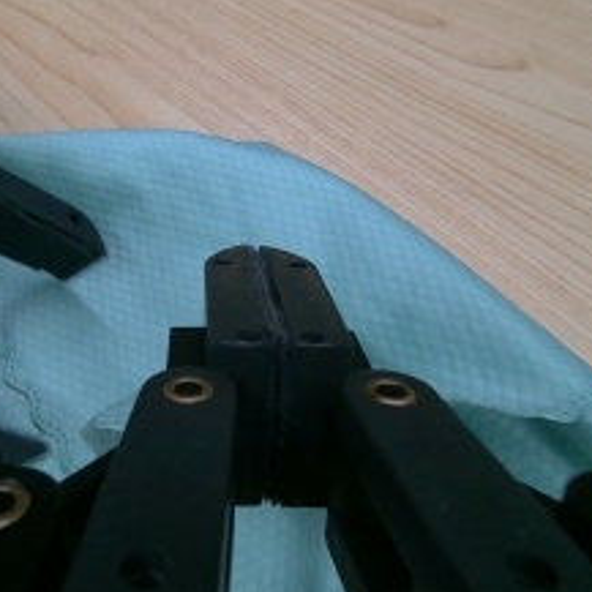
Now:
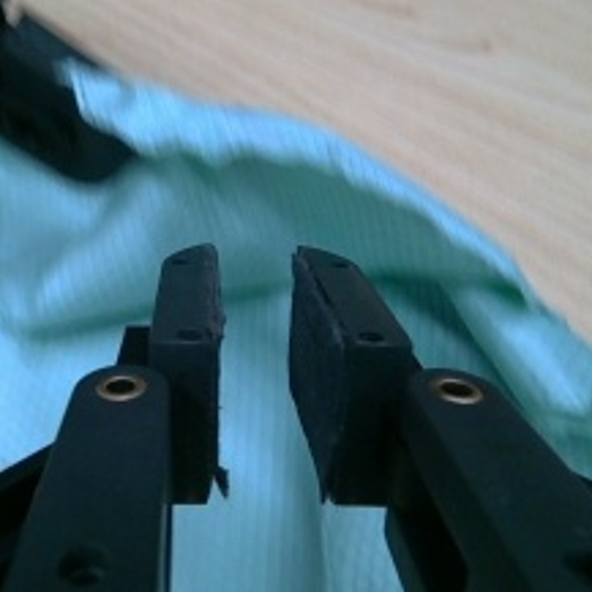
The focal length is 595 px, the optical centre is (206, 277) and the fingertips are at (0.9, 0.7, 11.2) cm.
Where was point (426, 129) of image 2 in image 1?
[452, 160]
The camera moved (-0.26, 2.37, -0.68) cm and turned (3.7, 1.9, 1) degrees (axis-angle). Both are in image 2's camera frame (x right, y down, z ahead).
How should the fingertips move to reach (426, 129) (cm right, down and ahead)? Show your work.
In image 1: (452, 160)
Lens distortion: small
Without the rotation = (452, 160) rotated by (-3.7, -1.9, -1) degrees = (425, 197)
Disparity in y = 197 - 129 = 68 px
Pixels from centre = 197 - 277 = -80 px
Depth = (focal length * move down - pixels from centre * move ahead) / disparity = (595 * 2.37 - (-80) * (-0.68)) / 68 = (1410.15 - 54.4) / 68 = 1355.75 / 68 = 19.9 cm
Right of the camera = (x - centre x) * depth / focal length = (426 - 206) * 19.9 / 595 = 7.4 cm
Down from the camera = (y - centre y) * depth / focal length = (129 - 277) * 19.9 / 595 = -4.9 cm
From the fingertips = (right, down, depth) - fingertips = (7.4, -4.9, 19.9) - (0.9, 0.7, 11.2) = (6.5, -5.6, 8.7) cm
Between the fingers? no
